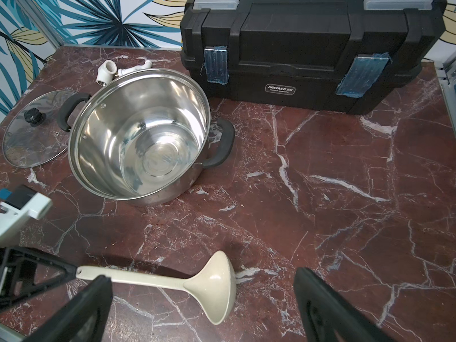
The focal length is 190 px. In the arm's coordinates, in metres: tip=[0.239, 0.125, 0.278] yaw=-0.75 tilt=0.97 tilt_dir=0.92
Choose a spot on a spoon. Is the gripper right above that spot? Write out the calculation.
Spoon: pixel (211, 286)
Where the gripper would land: (222, 279)
Offset right in the picture ≈ -0.017 m
Offset up in the picture ≈ -0.011 m
Picture right, in the arm's axes = (cos(yaw), sin(yaw)) = (cos(-0.75), sin(-0.75)) = (0.732, -0.682)
Picture up, in the arm's axes = (-sin(yaw), cos(yaw)) = (0.682, 0.732)
Move = offset right × picture right + offset up × picture up = -0.017 × (0.732, -0.682) + (-0.011) × (0.682, 0.732) = (-0.020, 0.004) m
Goal = tip + move = (0.239, 0.125) + (-0.020, 0.004) = (0.219, 0.129) m
Distance to move = √((-0.020)² + 0.004²) = 0.02040 m
Lined up (within 0.02 m)? 0.02040 ≥ 0.02, so no
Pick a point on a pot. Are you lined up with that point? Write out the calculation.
Pot: pixel (137, 143)
Where the gripper would land: (222, 279)
Offset right in the picture ≈ -0.196 m
Offset up in the picture ≈ 0.266 m
Picture right, in the arm's axes = (cos(yaw), sin(yaw)) = (cos(-0.75), sin(-0.75)) = (0.732, -0.682)
Picture up, in the arm's axes = (-sin(yaw), cos(yaw)) = (0.682, 0.732)
Move = offset right × picture right + offset up × picture up = -0.196 × (0.732, -0.682) + 0.266 × (0.682, 0.732) = (0.038, 0.328) m
Goal = tip + move = (0.239, 0.125) + (0.038, 0.328) = (0.277, 0.453) m
Distance to move = √(0.038² + 0.328²) = 0.330 m
Lined up (within 0.02 m)? 0.330 ≥ 0.02, so no
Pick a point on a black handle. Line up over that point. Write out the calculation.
Black handle: pixel (68, 106)
Where the gripper would land: (222, 279)
Offset right in the picture ≈ -0.284 m
Offset up in the picture ≈ 0.273 m
Picture right, in the arm's axes = (cos(yaw), sin(yaw)) = (cos(-0.75), sin(-0.75)) = (0.732, -0.682)
Picture up, in the arm's axes = (-sin(yaw), cos(yaw)) = (0.682, 0.732)
Move = offset right × picture right + offset up × picture up = -0.284 × (0.732, -0.682) + 0.273 × (0.682, 0.732) = (-0.022, 0.394) m
Goal = tip + move = (0.239, 0.125) + (-0.022, 0.394) = (0.217, 0.519) m
Distance to move = √((-0.022)² + 0.394²) = 0.395 m
Lined up before the move (within 0.02 m)? 0.395 ≥ 0.02, so no
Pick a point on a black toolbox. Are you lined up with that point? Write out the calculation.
Black toolbox: pixel (293, 44)
Where the gripper would land: (222, 279)
Offset right in the picture ≈ 0.135 m
Offset up in the picture ≈ 0.324 m
Picture right, in the arm's axes = (cos(yaw), sin(yaw)) = (cos(-0.75), sin(-0.75)) = (0.732, -0.682)
Picture up, in the arm's axes = (-sin(yaw), cos(yaw)) = (0.682, 0.732)
Move = offset right × picture right + offset up × picture up = 0.135 × (0.732, -0.682) + 0.324 × (0.682, 0.732) = (0.320, 0.145) m
Goal = tip + move = (0.239, 0.125) + (0.320, 0.145) = (0.559, 0.270) m
Distance to move = √(0.320² + 0.145²) = 0.351 m
Lined up (within 0.02 m)? 0.351 ≥ 0.02, so no
